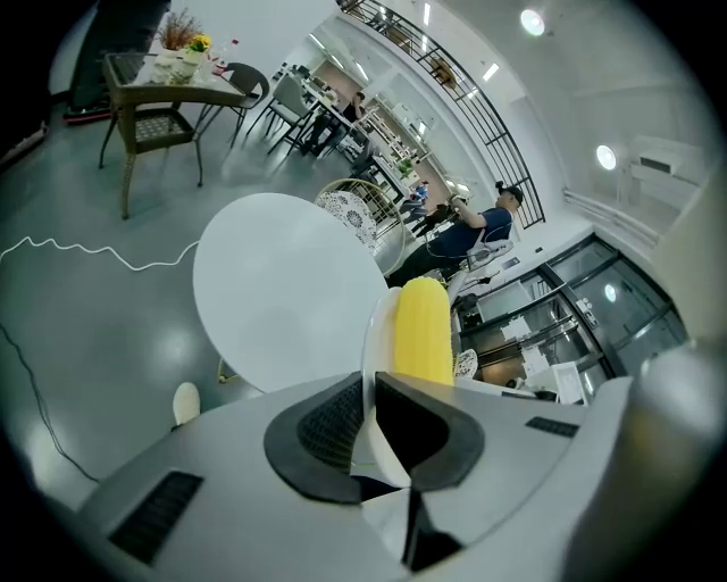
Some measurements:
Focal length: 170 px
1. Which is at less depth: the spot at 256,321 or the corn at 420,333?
corn at 420,333
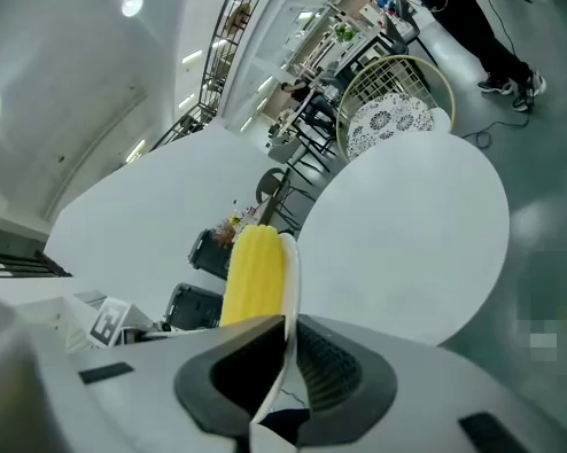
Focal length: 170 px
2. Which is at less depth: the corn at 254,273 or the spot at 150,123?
corn at 254,273
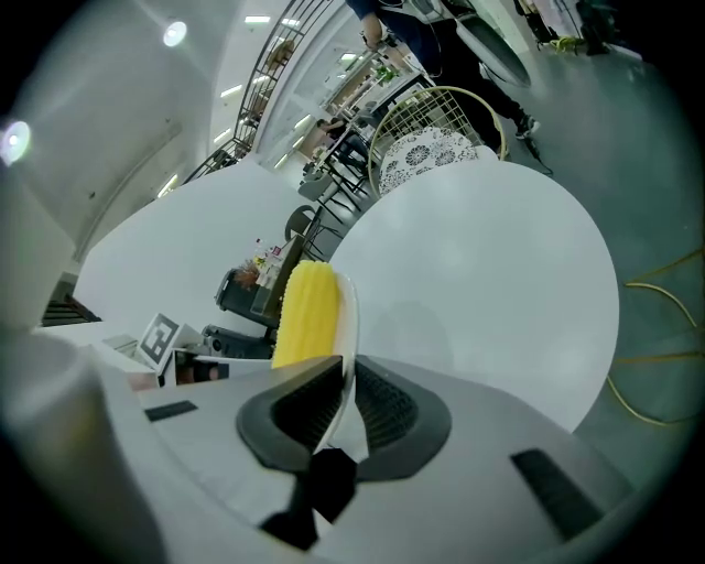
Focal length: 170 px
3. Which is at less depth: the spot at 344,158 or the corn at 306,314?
corn at 306,314
